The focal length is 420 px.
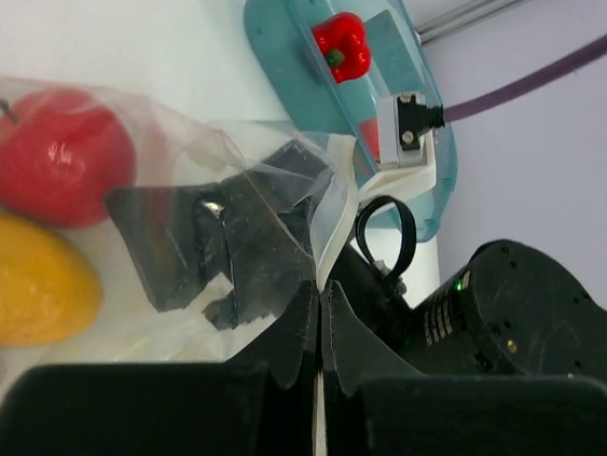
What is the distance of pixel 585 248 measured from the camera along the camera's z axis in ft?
1.997

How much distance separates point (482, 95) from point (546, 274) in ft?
2.259

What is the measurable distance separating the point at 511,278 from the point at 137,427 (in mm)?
140

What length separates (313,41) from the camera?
381mm

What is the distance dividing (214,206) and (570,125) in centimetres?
65.7

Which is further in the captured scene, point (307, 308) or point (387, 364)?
point (307, 308)

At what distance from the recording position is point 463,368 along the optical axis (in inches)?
5.62

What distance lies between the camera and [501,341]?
12.8 cm

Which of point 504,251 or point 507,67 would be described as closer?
point 504,251

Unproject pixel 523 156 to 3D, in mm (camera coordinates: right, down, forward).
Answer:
(365, -118, 686)

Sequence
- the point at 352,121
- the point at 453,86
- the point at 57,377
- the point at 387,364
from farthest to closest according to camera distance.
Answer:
the point at 453,86, the point at 352,121, the point at 387,364, the point at 57,377

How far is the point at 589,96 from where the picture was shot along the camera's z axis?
0.634 meters

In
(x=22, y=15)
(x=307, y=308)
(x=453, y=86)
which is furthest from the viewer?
(x=453, y=86)

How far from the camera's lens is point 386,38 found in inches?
22.41

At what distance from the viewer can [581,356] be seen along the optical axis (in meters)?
0.133

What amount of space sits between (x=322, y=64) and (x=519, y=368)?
329 millimetres

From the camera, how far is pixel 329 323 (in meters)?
0.103

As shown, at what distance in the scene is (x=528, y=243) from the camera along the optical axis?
0.662 meters

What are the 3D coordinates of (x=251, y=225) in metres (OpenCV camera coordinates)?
(-0.023, -0.001, 0.188)

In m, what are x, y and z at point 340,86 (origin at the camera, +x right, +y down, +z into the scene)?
(0.049, -0.187, 0.560)

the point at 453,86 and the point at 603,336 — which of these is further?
the point at 453,86

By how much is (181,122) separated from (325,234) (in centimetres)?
23.7

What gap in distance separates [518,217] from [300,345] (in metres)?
0.689
